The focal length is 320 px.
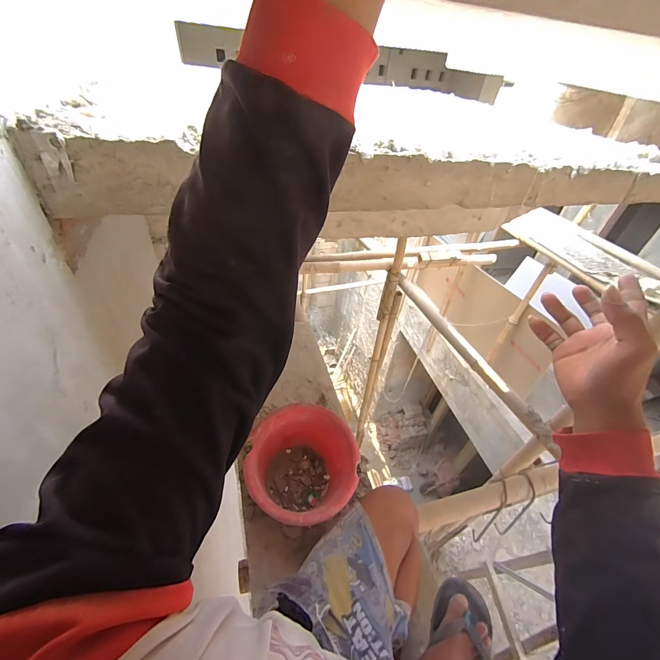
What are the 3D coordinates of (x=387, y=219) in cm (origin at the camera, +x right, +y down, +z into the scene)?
(20.1, -38.3, 110.9)

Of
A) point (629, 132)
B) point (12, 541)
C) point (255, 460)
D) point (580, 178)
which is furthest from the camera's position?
point (629, 132)

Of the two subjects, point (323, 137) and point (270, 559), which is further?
point (270, 559)

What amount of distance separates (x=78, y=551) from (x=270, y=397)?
902 millimetres

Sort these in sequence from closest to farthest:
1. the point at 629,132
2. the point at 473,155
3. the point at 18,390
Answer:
the point at 18,390 < the point at 473,155 < the point at 629,132

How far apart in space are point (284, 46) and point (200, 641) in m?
0.305

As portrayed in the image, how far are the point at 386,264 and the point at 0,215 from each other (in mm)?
1901

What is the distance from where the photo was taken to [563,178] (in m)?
0.556

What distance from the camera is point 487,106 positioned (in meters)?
1.204

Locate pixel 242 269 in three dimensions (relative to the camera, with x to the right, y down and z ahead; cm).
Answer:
(-5.5, -3.8, 20.1)

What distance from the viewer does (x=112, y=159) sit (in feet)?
1.145

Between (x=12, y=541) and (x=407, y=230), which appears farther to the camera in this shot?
(x=407, y=230)

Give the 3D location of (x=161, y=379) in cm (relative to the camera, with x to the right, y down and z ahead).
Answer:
(-9.6, 2.8, 18.2)

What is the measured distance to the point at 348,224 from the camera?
1070 millimetres

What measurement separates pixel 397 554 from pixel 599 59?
142.0cm

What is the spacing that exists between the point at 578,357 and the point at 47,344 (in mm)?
560

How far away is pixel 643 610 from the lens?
26.1 centimetres

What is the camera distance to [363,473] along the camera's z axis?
87.8 centimetres

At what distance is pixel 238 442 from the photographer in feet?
0.779

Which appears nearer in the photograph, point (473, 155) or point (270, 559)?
point (473, 155)

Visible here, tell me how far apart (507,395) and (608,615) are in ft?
4.265

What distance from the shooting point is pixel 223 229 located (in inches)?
7.57

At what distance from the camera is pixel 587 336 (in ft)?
1.127
